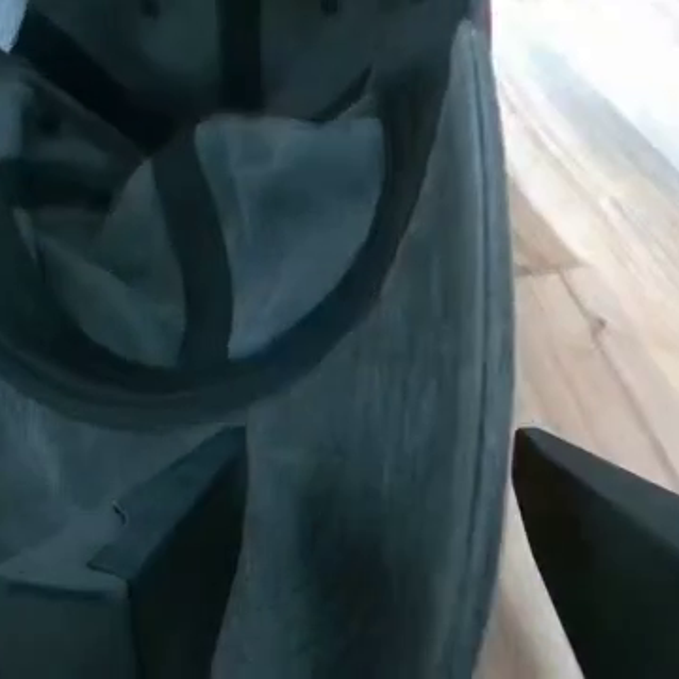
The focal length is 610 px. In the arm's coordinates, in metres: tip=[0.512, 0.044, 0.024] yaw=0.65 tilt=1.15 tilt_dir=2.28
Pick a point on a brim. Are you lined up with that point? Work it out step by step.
Brim: pixel (359, 474)
Going straight down, the gripper lands at: (381, 446)
Error right in the picture ≈ -0.005 m
Error up in the picture ≈ -0.008 m
Picture right, in the arm's axes = (cos(yaw), sin(yaw)) = (cos(0.65), sin(0.65)) = (0.796, 0.605)
Picture up, in the arm's axes = (-sin(yaw), cos(yaw)) = (-0.605, 0.796)
Move = error right × picture right + error up × picture up = -0.005 × (0.796, 0.605) + (-0.008) × (-0.605, 0.796) = (0.001, -0.009) m
Target = tip + move = (0.512, 0.044) + (0.001, -0.009) = (0.513, 0.035) m
Length of the move = √(0.001² + (-0.009)²) = 0.009 m
Lined up (within 0.02 m)? 0.009 < 0.02, so yes
